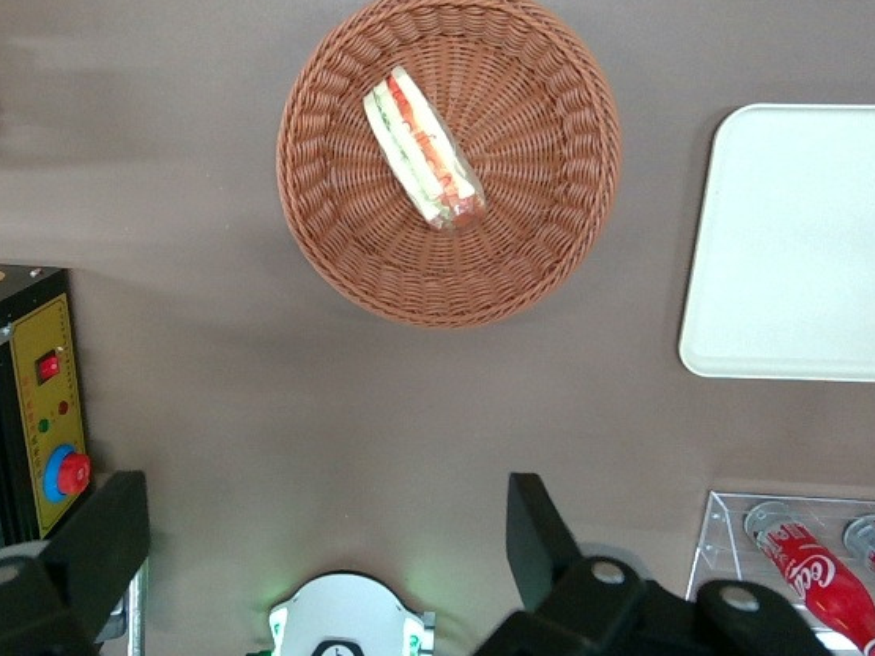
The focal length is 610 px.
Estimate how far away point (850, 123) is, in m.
0.543
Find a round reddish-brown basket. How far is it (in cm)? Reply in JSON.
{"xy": [342, 248], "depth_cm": 58.0}
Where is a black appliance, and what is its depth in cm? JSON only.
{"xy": [29, 404], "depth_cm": 57.5}
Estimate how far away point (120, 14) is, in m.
0.555
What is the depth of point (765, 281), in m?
0.590
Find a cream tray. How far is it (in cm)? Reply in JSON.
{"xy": [798, 248], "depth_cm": 57.9}
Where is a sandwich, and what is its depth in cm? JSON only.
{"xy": [420, 153], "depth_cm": 47.4}
